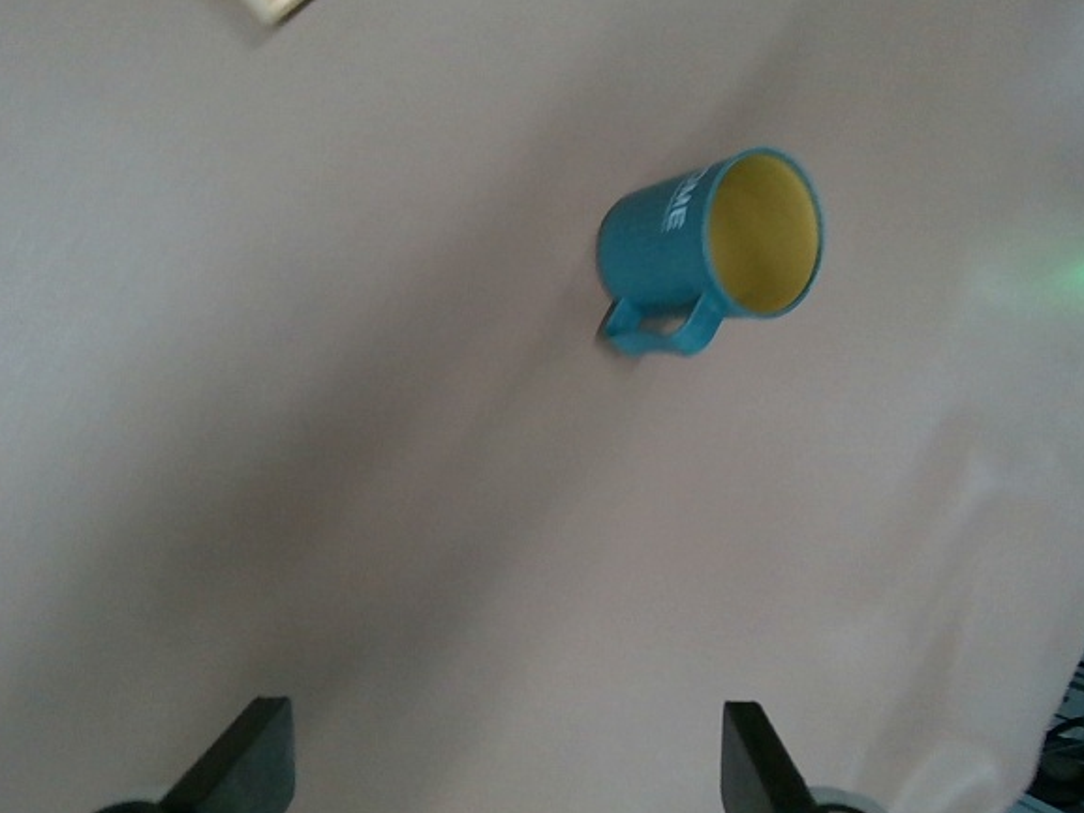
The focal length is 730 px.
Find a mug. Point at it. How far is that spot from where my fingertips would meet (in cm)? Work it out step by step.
Where the fingertips would meet: at (510, 715), depth ≈ 16.4 cm
Mug: at (669, 243), depth ≈ 35.1 cm
Ahead = object depth - fingertip depth = 35.1 - 16.4 = 18.7 cm
Right of the fingertips ≈ 6.5 cm
Down from the fingertips ≈ -15.7 cm
Total distance = √(ahead² + right² + down²) = √(18.7² + 6.5² + (-15.7)²) = 25.3 cm
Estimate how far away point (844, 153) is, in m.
0.51
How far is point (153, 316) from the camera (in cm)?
30.6
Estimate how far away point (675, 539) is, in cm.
46.6
